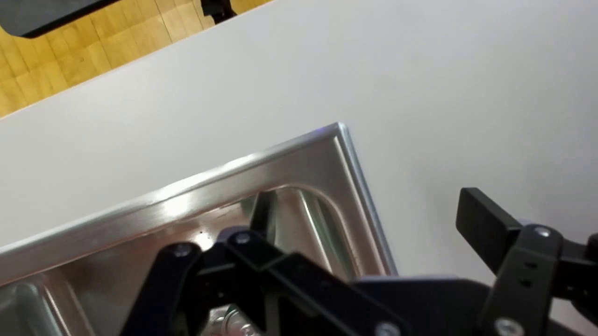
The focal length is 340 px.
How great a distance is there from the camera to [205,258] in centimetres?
11.3

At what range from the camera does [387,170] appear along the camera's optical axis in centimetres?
28.6

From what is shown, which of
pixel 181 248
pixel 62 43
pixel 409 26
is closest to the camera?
pixel 181 248

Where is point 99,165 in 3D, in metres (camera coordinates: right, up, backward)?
(-0.177, 0.003, -0.299)

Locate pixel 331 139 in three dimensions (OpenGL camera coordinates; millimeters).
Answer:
(23, 24, -272)

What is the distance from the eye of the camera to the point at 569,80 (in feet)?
0.87

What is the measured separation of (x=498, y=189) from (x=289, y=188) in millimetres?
173

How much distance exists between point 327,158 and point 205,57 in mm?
128

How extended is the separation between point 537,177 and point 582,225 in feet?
0.19

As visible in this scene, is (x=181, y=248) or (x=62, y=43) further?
(x=62, y=43)

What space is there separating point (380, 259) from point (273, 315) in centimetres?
21.1

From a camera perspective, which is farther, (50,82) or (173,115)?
(50,82)

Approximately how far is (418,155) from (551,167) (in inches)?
4.19

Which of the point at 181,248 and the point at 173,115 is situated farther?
the point at 173,115

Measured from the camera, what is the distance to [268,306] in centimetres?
9.9

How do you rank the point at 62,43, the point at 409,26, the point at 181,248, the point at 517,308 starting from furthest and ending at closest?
the point at 62,43
the point at 409,26
the point at 181,248
the point at 517,308

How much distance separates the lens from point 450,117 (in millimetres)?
276

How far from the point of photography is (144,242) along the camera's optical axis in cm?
31.4

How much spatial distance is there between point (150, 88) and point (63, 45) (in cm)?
134.0

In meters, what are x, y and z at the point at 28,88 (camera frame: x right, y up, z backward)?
(-1.062, 0.314, -1.332)

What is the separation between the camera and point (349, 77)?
27.4cm

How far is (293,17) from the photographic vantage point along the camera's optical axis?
269 mm

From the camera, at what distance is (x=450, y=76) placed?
270mm
